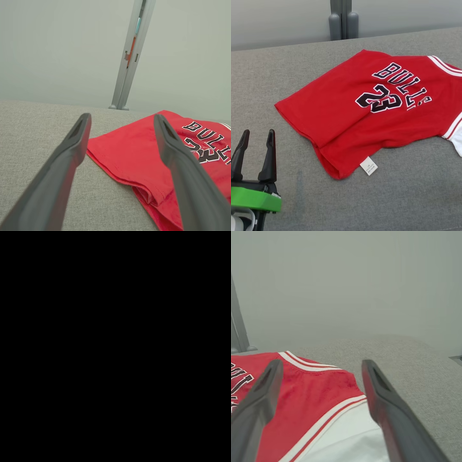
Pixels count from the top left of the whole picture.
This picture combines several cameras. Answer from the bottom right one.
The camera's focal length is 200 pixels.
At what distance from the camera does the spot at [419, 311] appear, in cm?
83.4
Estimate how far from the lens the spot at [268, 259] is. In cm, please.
58.8
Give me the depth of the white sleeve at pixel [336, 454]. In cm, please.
21.4
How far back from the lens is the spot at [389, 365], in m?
0.386
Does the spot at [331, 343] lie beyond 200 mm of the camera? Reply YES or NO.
YES.
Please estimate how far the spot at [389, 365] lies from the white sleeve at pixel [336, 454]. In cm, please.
21.1
